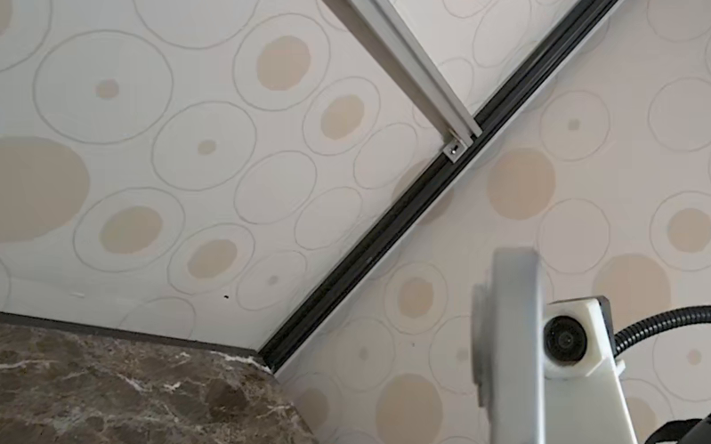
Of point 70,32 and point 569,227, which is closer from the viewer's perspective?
point 70,32

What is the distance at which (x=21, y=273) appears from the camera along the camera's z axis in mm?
647

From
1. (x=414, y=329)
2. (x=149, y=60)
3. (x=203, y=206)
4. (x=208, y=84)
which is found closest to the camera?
(x=149, y=60)

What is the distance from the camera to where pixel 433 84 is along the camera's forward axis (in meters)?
0.747

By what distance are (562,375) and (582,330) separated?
21mm

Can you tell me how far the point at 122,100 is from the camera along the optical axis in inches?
23.33

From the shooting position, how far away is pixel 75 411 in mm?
577

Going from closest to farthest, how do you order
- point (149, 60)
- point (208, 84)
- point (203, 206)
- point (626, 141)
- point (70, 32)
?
point (70, 32), point (149, 60), point (208, 84), point (203, 206), point (626, 141)

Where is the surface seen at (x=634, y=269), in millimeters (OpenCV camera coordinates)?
(367, 57, 729)

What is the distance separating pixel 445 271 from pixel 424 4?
1.136 feet

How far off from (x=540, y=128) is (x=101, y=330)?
59.0 centimetres

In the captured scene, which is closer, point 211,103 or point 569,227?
point 211,103

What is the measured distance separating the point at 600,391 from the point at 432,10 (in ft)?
1.794

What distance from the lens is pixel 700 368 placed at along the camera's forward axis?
66.2 cm

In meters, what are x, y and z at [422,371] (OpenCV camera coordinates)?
(0.099, 0.201, 0.847)

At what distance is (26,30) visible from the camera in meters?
0.520

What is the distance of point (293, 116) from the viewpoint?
2.303 feet

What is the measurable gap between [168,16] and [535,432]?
0.547m

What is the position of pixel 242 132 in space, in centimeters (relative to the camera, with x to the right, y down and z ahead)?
(-10.6, -8.4, 68.1)

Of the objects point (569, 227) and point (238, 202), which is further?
point (569, 227)

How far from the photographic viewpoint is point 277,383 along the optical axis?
86.1 cm

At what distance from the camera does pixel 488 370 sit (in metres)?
0.087

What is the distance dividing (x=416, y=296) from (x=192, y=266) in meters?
0.298
